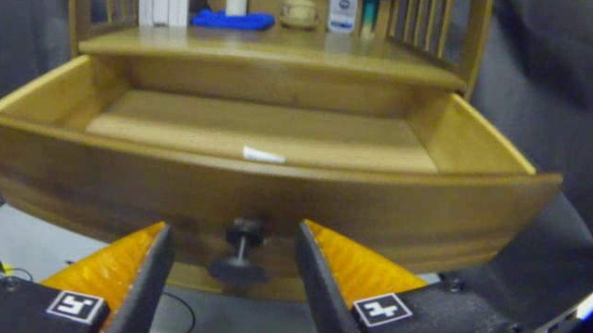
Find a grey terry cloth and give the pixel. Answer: not in frame
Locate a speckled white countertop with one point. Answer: no speckled white countertop in this image
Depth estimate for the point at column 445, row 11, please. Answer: 36.5 centimeters
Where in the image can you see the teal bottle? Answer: column 370, row 9
